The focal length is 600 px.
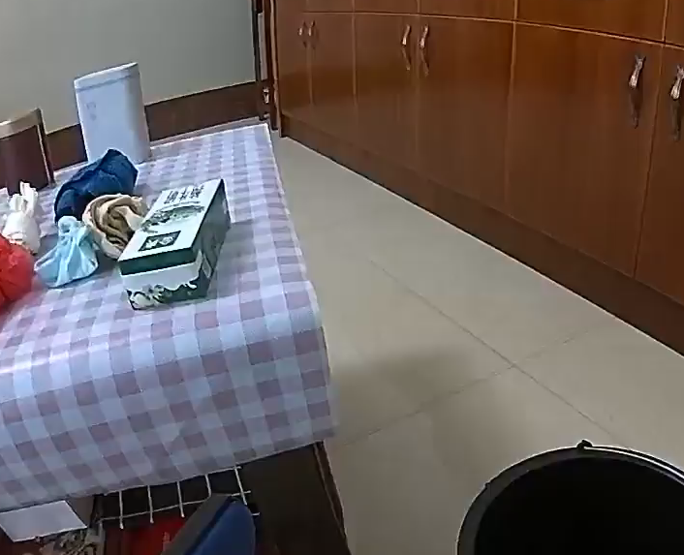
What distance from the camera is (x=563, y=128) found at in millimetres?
1073

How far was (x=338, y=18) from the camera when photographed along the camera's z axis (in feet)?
6.007

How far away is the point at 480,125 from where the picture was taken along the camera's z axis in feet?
4.324

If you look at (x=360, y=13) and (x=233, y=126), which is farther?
(x=233, y=126)

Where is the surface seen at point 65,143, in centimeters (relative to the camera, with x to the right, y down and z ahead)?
(-139.7, -65.8, 266.7)

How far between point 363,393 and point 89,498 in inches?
19.46

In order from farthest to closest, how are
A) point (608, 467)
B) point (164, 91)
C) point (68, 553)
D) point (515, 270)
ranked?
point (164, 91)
point (515, 270)
point (68, 553)
point (608, 467)

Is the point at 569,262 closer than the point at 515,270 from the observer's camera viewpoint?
Yes

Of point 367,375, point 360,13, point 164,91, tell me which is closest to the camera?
point 367,375

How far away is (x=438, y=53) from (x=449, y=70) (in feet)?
0.196

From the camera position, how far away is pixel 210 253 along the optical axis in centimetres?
40.9

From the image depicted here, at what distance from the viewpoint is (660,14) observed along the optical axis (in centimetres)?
79.3

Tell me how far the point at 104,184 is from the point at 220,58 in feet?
8.303

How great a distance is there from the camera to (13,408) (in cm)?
33.4

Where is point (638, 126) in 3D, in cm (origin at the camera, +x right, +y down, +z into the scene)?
(49.2, -27.0, 90.2)

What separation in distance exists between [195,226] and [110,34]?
104.09 inches

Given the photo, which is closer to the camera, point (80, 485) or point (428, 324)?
point (80, 485)

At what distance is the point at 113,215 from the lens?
447 millimetres

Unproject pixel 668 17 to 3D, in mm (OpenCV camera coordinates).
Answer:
(491, -434, 783)

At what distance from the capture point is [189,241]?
0.368 meters

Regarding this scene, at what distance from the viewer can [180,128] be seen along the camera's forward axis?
2.903 m

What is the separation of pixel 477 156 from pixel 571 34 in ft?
1.395

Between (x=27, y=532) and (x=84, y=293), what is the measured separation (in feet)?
1.392
